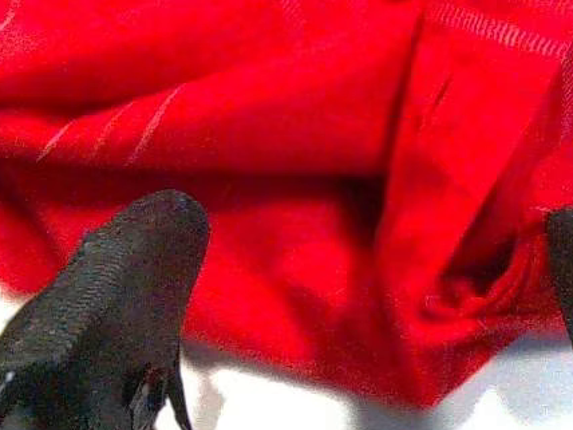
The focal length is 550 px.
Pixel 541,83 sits ninety-one millimetres from the camera.
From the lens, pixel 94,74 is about one hundred twelve millimetres away.
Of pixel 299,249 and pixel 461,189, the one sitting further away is pixel 299,249.
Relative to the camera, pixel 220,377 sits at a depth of one hundred thirty-eight millimetres.
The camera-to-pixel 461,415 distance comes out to one hundred twenty-one millimetres.
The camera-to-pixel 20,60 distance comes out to one hundred fourteen millimetres.
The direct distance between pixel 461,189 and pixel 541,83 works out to twenty-three millimetres.
